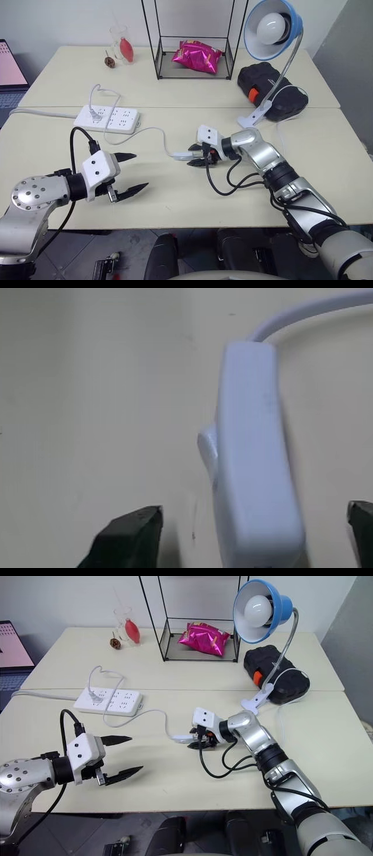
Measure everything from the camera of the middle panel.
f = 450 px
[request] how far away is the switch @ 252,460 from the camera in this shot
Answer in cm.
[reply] Maybe 9.3 cm.
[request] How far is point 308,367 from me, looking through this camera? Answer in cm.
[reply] I'd estimate 14.1 cm.
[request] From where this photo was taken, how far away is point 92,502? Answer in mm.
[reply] Roughly 118 mm from the viewpoint.
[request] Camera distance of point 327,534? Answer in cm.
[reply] Around 10.7 cm.
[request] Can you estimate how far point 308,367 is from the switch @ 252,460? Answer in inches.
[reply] They're about 2.3 in apart.
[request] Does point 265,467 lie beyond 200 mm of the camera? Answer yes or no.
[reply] no
